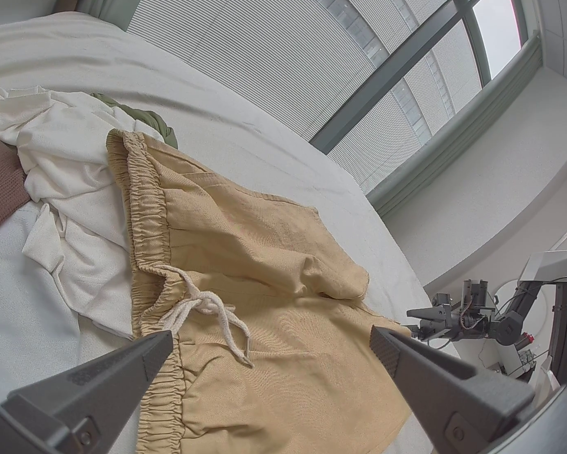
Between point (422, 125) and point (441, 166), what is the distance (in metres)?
0.478

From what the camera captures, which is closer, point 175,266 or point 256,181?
point 175,266

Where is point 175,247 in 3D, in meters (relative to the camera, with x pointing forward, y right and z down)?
(0.162, -0.089, 0.017)

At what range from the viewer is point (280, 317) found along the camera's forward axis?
24.8 cm

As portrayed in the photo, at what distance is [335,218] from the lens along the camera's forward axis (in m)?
0.625

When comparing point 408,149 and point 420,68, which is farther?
point 408,149

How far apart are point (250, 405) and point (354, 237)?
0.578m

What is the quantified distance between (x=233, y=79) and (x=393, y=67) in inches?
39.67

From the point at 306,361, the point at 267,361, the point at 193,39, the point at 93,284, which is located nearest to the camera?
the point at 93,284

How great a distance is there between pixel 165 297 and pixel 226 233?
0.241 ft

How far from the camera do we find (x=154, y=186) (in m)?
0.159

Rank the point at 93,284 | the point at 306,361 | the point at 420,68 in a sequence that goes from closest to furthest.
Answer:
the point at 93,284
the point at 306,361
the point at 420,68

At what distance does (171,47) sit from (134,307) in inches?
47.66

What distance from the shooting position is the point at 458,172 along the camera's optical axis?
1.623 m

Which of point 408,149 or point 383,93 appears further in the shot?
point 408,149

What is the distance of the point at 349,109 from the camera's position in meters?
1.288

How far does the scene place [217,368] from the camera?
0.142 metres

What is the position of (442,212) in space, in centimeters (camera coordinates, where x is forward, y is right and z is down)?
(168.4, 145.4, -13.4)

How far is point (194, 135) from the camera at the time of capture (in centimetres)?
38.1

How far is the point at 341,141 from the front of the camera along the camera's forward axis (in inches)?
55.45

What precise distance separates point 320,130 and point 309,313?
1.404 metres

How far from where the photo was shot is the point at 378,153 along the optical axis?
1554mm

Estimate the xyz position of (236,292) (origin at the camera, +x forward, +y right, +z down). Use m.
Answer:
(0.210, -0.048, 0.068)
